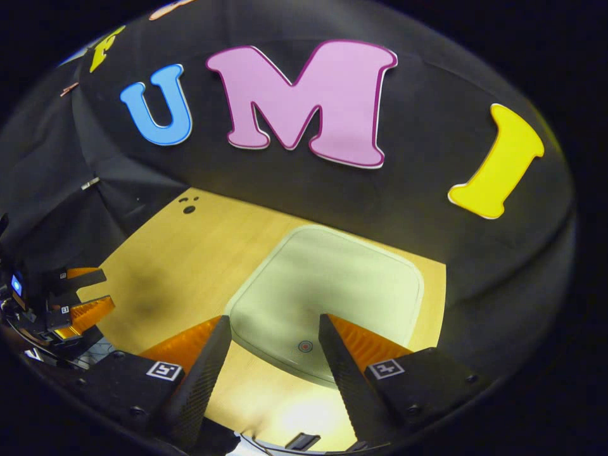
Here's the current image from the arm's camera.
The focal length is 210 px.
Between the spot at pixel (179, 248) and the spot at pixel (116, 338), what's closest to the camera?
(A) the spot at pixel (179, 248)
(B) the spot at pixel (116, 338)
B
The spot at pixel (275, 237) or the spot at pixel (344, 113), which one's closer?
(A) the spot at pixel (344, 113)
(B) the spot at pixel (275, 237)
A
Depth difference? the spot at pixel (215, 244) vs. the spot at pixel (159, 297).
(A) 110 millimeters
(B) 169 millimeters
B
